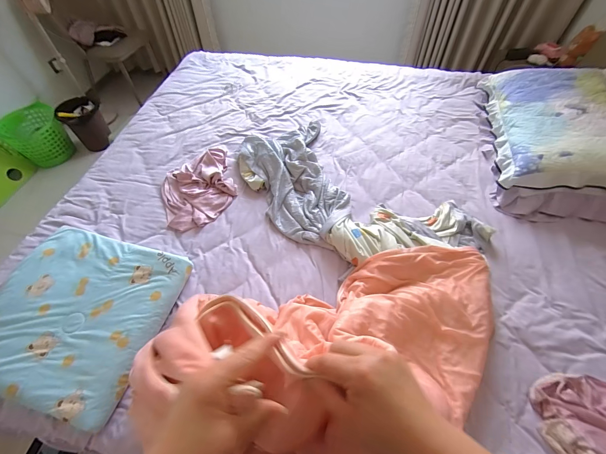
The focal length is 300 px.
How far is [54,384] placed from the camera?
699 mm

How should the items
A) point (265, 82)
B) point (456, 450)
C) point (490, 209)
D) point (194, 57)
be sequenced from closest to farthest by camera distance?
1. point (456, 450)
2. point (490, 209)
3. point (265, 82)
4. point (194, 57)

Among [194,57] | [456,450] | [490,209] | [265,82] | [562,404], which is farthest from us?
[194,57]

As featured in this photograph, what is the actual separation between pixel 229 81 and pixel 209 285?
1.264 meters

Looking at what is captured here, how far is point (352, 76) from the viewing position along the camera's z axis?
5.435 feet

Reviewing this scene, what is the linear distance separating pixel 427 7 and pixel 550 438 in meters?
2.342

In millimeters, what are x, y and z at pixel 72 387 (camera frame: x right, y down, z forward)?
(-544, 379, 696)

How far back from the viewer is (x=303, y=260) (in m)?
0.988

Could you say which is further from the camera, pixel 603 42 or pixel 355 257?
pixel 603 42

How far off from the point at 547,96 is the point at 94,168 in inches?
75.22

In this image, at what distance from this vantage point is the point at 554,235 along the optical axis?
102.0 centimetres

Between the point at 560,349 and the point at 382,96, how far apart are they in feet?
4.232

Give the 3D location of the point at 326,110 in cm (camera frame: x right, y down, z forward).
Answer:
(12.1, -59.2, 149.4)

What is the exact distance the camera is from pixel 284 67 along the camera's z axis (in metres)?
1.751

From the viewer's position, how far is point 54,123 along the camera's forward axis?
2050mm

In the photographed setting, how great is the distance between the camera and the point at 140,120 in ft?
4.810

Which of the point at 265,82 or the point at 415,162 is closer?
the point at 415,162

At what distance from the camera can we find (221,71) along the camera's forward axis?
1.741m

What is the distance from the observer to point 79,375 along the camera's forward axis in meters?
0.729

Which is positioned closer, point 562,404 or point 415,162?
point 562,404

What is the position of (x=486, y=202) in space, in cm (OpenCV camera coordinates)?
(70.1, -9.5, 113.1)

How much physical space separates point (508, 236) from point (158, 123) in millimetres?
1601

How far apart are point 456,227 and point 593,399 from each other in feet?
1.857
